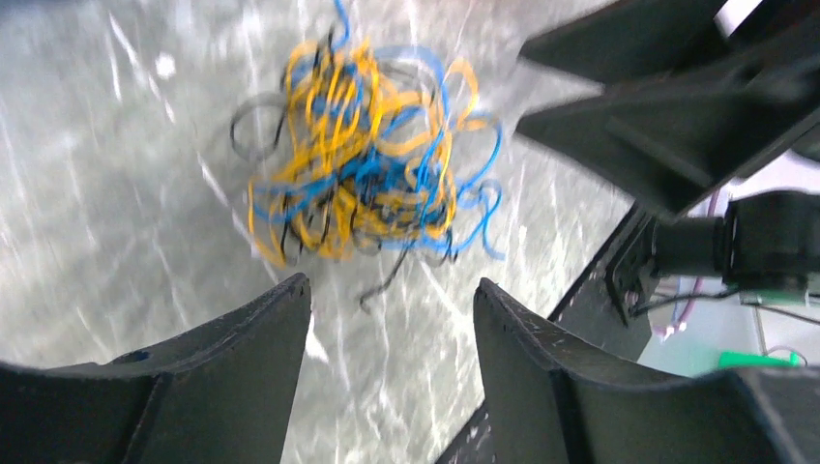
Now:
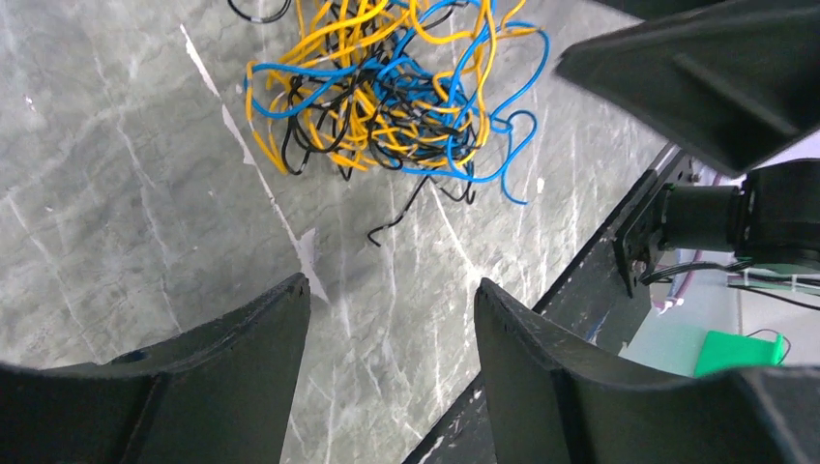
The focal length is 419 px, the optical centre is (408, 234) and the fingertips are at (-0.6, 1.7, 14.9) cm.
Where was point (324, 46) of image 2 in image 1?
[309, 167]
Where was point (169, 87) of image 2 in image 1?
[190, 205]
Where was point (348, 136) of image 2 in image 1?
[334, 229]
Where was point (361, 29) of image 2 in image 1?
[337, 149]
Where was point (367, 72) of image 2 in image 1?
[347, 174]
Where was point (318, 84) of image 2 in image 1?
[308, 188]
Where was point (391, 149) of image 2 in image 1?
[371, 233]
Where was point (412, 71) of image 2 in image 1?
[387, 163]
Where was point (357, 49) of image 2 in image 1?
[337, 158]
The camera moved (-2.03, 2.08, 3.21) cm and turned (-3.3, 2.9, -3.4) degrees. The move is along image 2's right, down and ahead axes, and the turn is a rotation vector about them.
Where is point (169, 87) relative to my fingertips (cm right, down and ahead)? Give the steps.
Match in image 1: (190, 205)
Lens distortion: small
Without the rotation = (190, 205) rotated by (3.3, -2.9, 3.4) degrees = (164, 165)
Parallax in y = 165 - 87 = 78 px
Pixels from centre = 165 - 234 = -69 px
Depth = (focal length * move down - pixels from centre * move ahead) / parallax = (419 * 2.08 - (-69) * 3.21) / 78 = (871.52 - (-221.49)) / 78 = 1093.01 / 78 = 14.0 cm
Right of the camera = (x - centre x) * depth / focal length = (169 - 408) * 14.0 / 419 = -8.0 cm
Down from the camera = (y - centre y) * depth / focal length = (87 - 234) * 14.0 / 419 = -4.9 cm
From the fingertips = (right, down, depth) - fingertips = (-8.0, -4.9, 14.0) - (-0.6, 1.7, 14.9) = (-7.4, -6.6, -0.9) cm
Would the fingertips close on that exact spot? no
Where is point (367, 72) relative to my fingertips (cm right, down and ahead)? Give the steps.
Match in image 1: (347, 174)
Lens distortion: small
Without the rotation = (347, 174) rotated by (3.3, -2.9, 3.4) degrees = (329, 144)
Parallax in y = 144 - 72 = 72 px
Pixels from centre = 144 - 234 = -90 px
Depth = (focal length * move down - pixels from centre * move ahead) / parallax = (419 * 2.08 - (-90) * 3.21) / 72 = (871.52 - (-288.9)) / 72 = 1160.42 / 72 = 16.1 cm
Right of the camera = (x - centre x) * depth / focal length = (367 - 408) * 16.1 / 419 = -1.6 cm
Down from the camera = (y - centre y) * depth / focal length = (72 - 234) * 16.1 / 419 = -6.2 cm
From the fingertips = (right, down, depth) - fingertips = (-1.6, -6.2, 16.1) - (-0.6, 1.7, 14.9) = (-1.0, -7.9, 1.2) cm
Would the fingertips close on that exact spot? no
